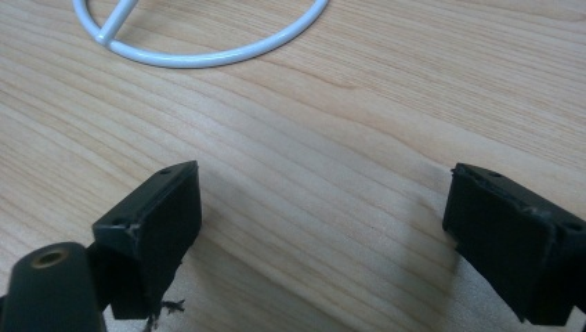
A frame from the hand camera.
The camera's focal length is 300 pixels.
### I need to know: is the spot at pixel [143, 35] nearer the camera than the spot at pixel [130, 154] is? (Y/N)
N

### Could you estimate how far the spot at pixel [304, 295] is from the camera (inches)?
4.7 inches

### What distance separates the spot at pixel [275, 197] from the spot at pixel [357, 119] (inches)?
2.2 inches

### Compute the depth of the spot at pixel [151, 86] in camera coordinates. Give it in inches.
6.5 inches

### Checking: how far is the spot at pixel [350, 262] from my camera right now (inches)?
4.9 inches

